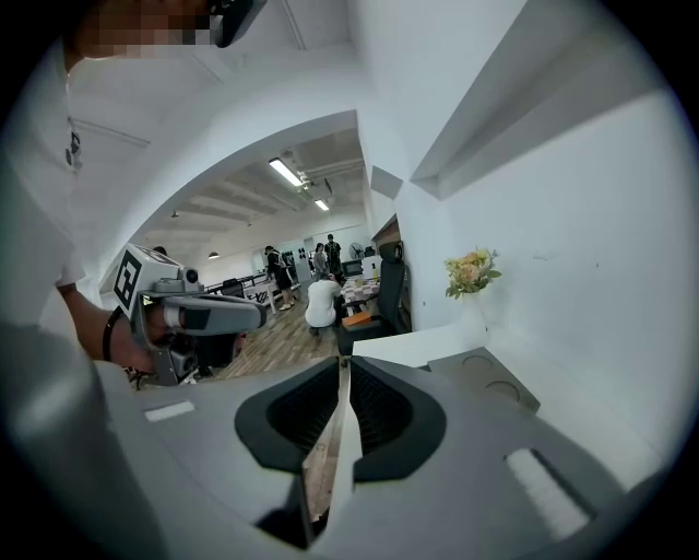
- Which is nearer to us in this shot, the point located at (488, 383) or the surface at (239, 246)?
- The point located at (488, 383)
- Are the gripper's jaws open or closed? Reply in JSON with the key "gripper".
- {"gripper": "closed"}
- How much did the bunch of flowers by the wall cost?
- The photo can't tell me that.
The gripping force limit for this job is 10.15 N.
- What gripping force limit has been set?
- 10.15 N
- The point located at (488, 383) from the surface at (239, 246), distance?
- Roughly 556 cm
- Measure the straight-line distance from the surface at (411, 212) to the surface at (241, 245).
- Roughly 500 cm
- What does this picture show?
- A fisheye view past dark gripper jaws shows a white-walled room with a wooden floor, several people in the background, a vase of flowers on the right, and a second hand-held device on the left.
